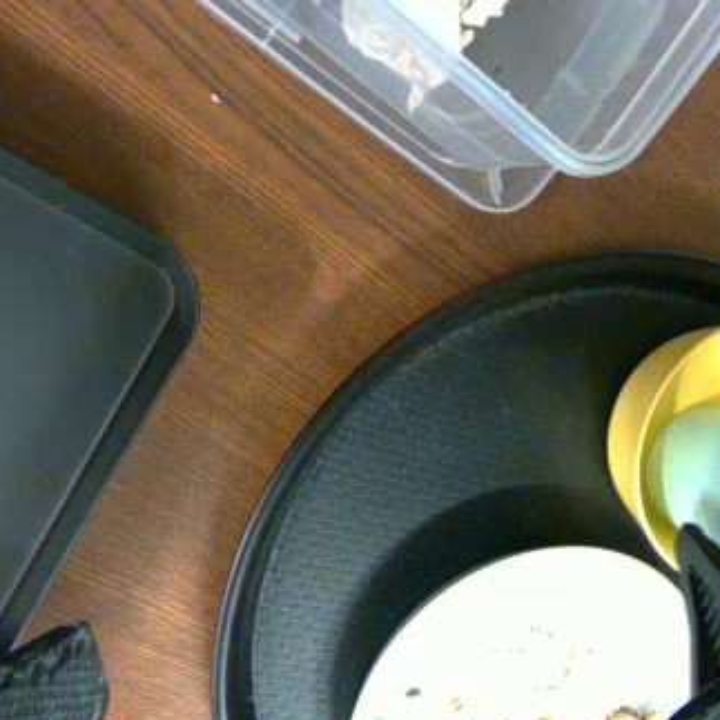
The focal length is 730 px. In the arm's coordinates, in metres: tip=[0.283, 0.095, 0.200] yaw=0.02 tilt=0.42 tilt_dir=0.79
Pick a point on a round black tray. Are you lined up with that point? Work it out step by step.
Round black tray: pixel (442, 475)
Going straight down, the gripper lands at: (298, 401)
Gap right in the picture ≈ 0.060 m
Gap up in the picture ≈ -0.035 m
Picture right, in the arm's axes = (cos(yaw), sin(yaw)) = (cos(0.02), sin(0.02)) = (1.000, 0.020)
Picture up, in the arm's axes = (-sin(yaw), cos(yaw)) = (-0.020, 1.000)
Move = gap right × picture right + gap up × picture up = 0.060 × (1.000, 0.020) + (-0.035) × (-0.020, 1.000) = (0.061, -0.034) m
New position = tip + move = (0.283, 0.095) + (0.061, -0.034) = (0.344, 0.061) m
Length of the move = √(0.061² + (-0.034)²) = 0.070 m
Lined up (within 0.02 m)? 0.070 ≥ 0.02, so no
